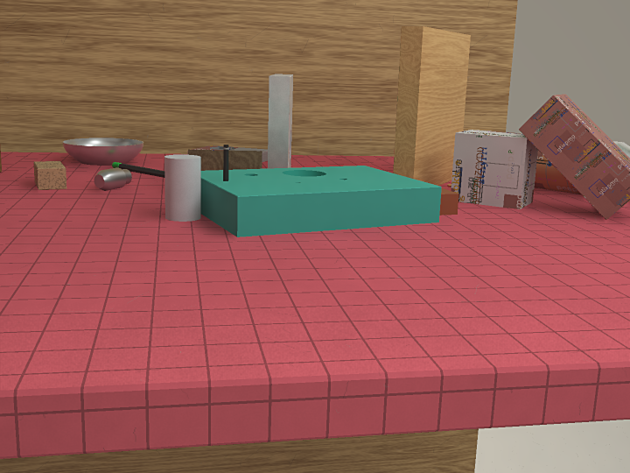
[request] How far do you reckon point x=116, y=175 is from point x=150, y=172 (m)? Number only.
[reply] 0.104
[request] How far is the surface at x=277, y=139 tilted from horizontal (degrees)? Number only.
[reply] 90
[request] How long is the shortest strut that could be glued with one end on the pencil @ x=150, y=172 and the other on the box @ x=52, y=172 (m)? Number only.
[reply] 0.098
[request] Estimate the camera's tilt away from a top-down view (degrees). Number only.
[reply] 77
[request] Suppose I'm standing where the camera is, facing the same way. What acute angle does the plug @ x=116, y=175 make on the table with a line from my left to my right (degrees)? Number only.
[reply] 64
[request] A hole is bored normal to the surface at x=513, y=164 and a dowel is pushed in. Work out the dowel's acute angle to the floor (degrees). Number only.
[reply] 0
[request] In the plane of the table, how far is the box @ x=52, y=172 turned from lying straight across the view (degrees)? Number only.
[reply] 66
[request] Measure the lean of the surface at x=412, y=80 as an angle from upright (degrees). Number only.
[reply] 0
